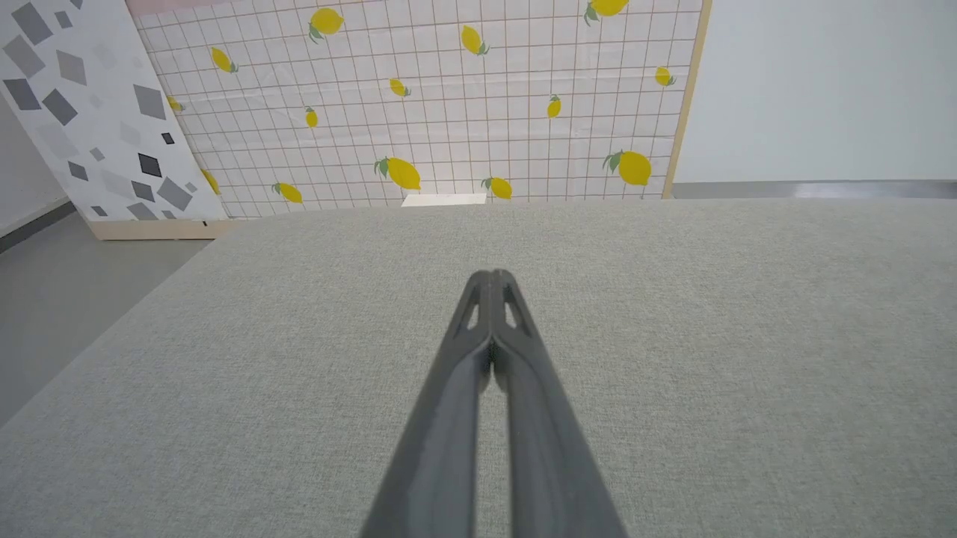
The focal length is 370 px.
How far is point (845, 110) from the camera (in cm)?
94.7
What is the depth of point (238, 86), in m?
0.881
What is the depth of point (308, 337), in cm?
28.2
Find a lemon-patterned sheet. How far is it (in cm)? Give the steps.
Location: (360, 103)
Edges: (173, 108), (681, 108)
Apparent size = 681 − 173 = 508 px
Actual size ≈ 127.0 cm
Distance = focal length × actual size / apparent size = 370 × 127.0 / 508 = 92.5 cm
